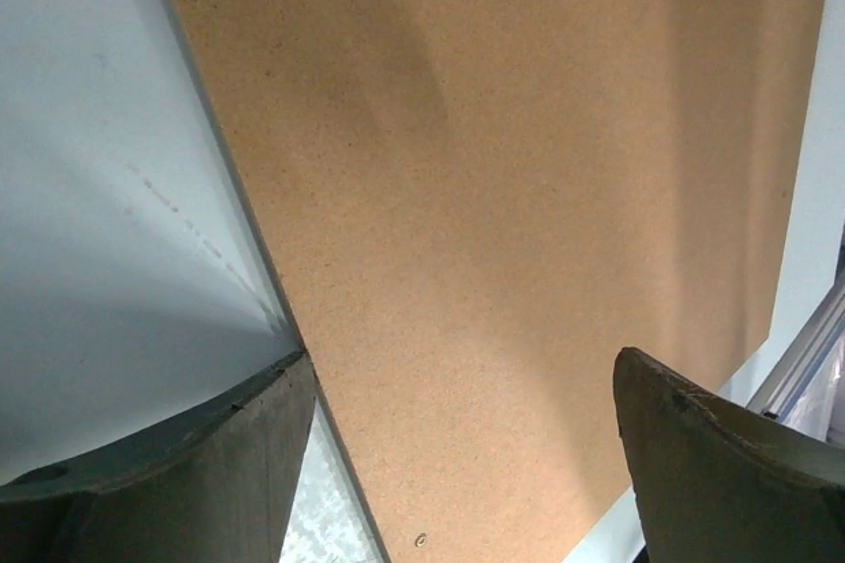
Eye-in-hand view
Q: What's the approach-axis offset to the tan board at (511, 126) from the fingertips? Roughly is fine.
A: 7 cm
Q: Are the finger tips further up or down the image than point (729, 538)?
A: up
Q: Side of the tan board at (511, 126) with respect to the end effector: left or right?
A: right
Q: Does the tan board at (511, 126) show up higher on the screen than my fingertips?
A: yes
